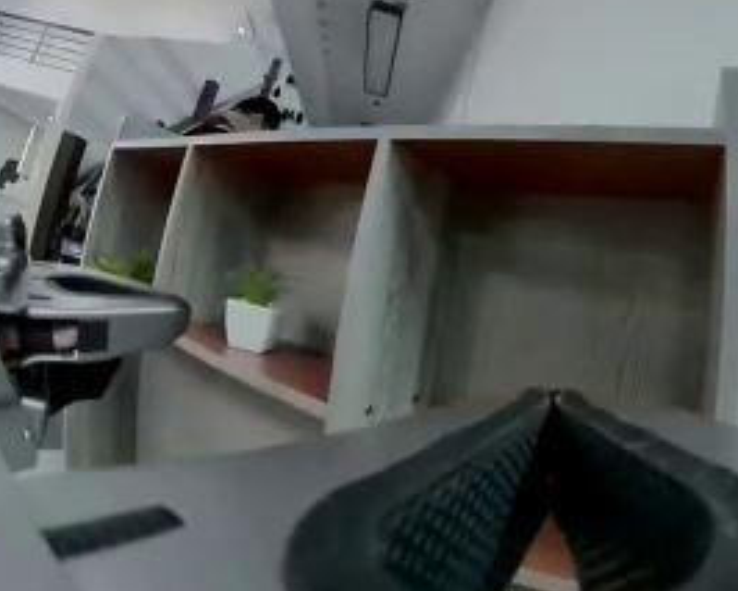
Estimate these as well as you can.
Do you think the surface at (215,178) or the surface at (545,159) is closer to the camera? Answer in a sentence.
The surface at (545,159) is closest.
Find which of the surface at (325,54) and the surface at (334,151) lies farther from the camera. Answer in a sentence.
It's the surface at (325,54).
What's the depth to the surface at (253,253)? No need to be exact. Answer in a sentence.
It's roughly 0.60 metres from the lens.
